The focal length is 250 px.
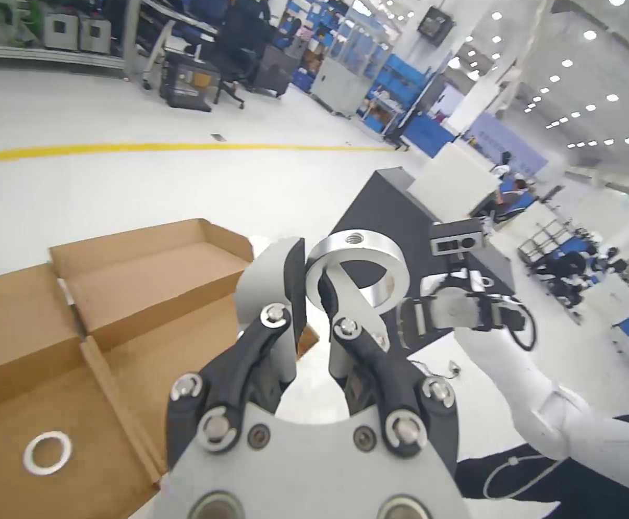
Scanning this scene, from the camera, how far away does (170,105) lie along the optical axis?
235.7cm

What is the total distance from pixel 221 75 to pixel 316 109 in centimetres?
291.1

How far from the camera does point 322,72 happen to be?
202.06 inches

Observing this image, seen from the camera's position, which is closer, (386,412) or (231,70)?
(386,412)

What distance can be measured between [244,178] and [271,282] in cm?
229.7

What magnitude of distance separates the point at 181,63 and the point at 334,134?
2.778m

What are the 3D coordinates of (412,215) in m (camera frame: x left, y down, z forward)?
(-0.400, -0.178, 1.019)

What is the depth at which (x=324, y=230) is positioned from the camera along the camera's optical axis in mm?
2341

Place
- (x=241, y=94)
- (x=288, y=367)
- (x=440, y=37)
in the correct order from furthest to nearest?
(x=440, y=37)
(x=241, y=94)
(x=288, y=367)

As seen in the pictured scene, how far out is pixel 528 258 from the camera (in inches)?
202.80

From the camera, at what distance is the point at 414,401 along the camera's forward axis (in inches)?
2.69

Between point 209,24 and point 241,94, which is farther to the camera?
point 241,94

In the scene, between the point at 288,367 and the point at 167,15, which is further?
the point at 167,15

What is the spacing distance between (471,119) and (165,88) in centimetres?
663.7

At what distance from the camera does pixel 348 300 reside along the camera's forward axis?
10.5cm

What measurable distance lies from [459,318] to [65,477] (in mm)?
531

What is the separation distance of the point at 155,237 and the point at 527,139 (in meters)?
8.001

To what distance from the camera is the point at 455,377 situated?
6.064 ft

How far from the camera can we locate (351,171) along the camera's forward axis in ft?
12.127

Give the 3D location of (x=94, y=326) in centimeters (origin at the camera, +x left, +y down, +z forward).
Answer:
(31.4, 9.6, 33.5)

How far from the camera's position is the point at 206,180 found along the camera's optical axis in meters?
1.917

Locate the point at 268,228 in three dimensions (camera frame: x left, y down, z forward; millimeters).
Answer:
(360, -244, 1949)

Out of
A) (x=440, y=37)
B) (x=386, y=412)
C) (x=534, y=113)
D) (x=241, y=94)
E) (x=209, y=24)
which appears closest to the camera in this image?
(x=386, y=412)
